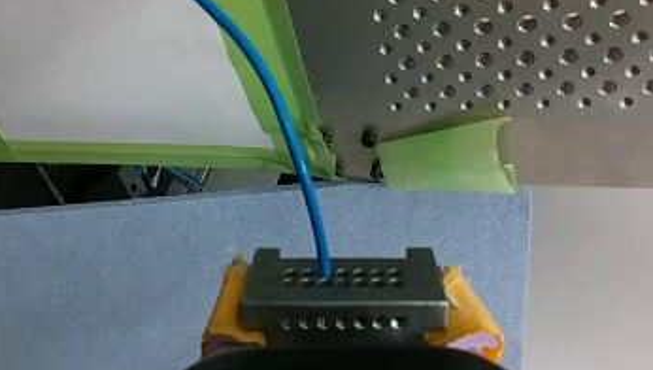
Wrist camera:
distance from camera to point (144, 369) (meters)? 0.58 meters.
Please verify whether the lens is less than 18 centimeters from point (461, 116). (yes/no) No.
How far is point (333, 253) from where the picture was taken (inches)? 17 inches.
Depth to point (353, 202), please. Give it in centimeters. 41 centimeters.
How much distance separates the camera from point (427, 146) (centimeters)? 35 centimeters.
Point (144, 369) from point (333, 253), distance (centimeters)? 27 centimeters.
